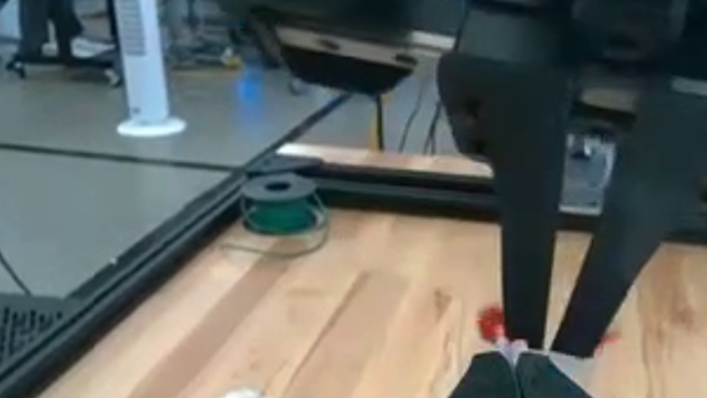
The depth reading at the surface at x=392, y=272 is twenty-four inches.
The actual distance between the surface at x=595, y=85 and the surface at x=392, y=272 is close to eighteen inches.
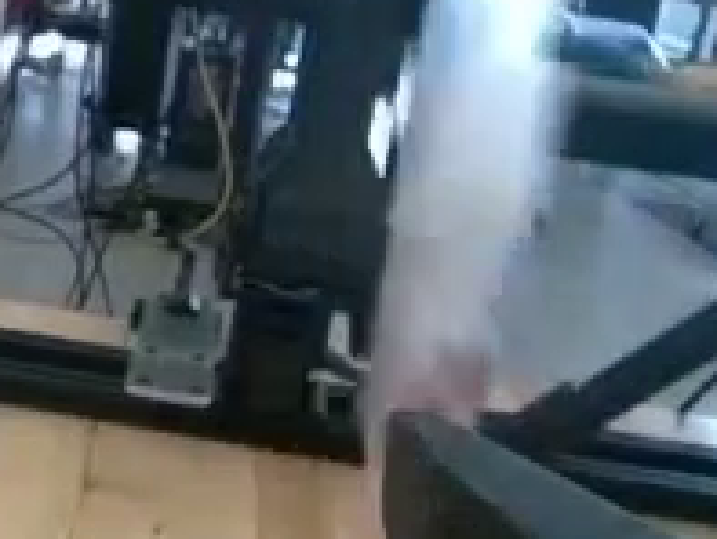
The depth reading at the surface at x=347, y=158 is twenty-five inches.
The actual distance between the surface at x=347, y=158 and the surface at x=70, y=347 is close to eight inches.
